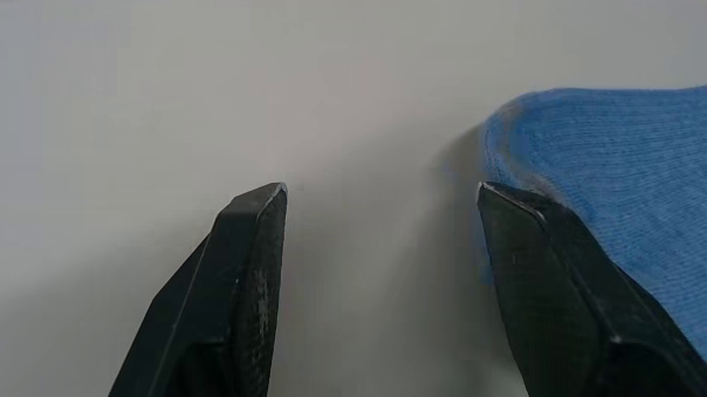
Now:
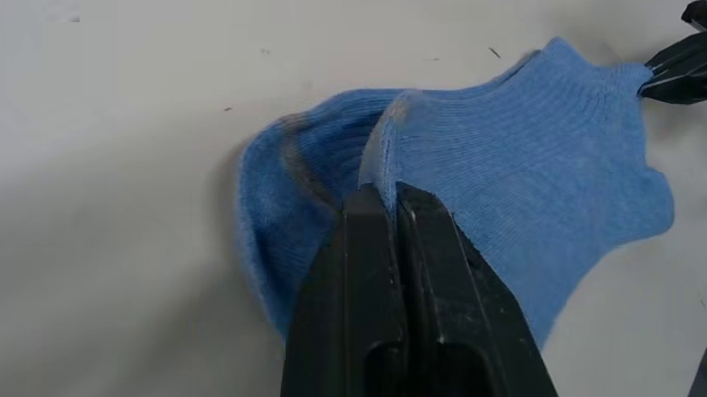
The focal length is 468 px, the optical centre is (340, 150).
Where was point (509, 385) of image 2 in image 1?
on the gripper
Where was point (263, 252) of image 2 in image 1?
moved
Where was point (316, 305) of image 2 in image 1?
on the gripper
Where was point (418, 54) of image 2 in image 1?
out of view
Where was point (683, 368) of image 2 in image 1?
out of view
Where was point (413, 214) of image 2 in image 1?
on the gripper
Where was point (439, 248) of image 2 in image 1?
on the gripper
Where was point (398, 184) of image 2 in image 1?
on the gripper
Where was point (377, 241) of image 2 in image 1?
on the gripper
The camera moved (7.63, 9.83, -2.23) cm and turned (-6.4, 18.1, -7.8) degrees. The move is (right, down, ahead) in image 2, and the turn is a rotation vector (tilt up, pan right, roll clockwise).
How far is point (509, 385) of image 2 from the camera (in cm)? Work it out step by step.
Same point in image 1: it moves with the camera, so can't triangulate
Depth ≈ 5.4 cm
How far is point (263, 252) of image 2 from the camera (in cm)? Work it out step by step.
Same point in image 1: it moved, so can't triangulate
Depth ≈ 11.3 cm
